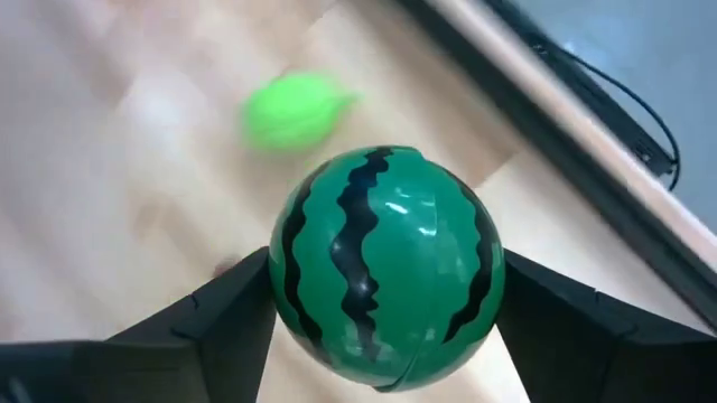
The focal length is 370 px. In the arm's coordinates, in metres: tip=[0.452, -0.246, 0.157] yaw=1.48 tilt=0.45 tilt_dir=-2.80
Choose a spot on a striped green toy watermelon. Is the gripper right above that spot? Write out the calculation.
Striped green toy watermelon: at (385, 269)
Going straight down, the gripper lands at: (392, 262)
Error right in the picture ≈ 0.003 m
Error up in the picture ≈ 0.003 m
Picture right, in the arm's axes = (cos(yaw), sin(yaw)) = (cos(1.48), sin(1.48)) = (0.091, 0.996)
Picture up, in the arm's axes = (-sin(yaw), cos(yaw)) = (-0.996, 0.091)
Move = error right * picture right + error up * picture up = 0.003 * (0.091, 0.996) + 0.003 * (-0.996, 0.091) = (-0.003, 0.003) m
New position = tip + move = (0.452, -0.246) + (-0.003, 0.003) = (0.449, -0.243) m
Distance to move = sqrt((-0.003)^2 + 0.003^2) = 0.004 m
Lined up (within 0.02 m)? 0.004 < 0.02, so yes
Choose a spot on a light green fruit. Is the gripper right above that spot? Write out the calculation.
Light green fruit: at (294, 110)
Going straight down, the gripper lands at: (392, 262)
Error right in the picture ≈ -0.073 m
Error up in the picture ≈ 0.081 m
Picture right, in the arm's axes = (cos(yaw), sin(yaw)) = (cos(1.48), sin(1.48)) = (0.091, 0.996)
Picture up, in the arm's axes = (-sin(yaw), cos(yaw)) = (-0.996, 0.091)
Move = error right * picture right + error up * picture up = -0.073 * (0.091, 0.996) + 0.081 * (-0.996, 0.091) = (-0.087, -0.065) m
New position = tip + move = (0.452, -0.246) + (-0.087, -0.065) = (0.365, -0.311) m
Distance to move = sqrt((-0.087)^2 + (-0.065)^2) = 0.109 m
Lined up (within 0.02 m)? 0.109 >= 0.02, so no
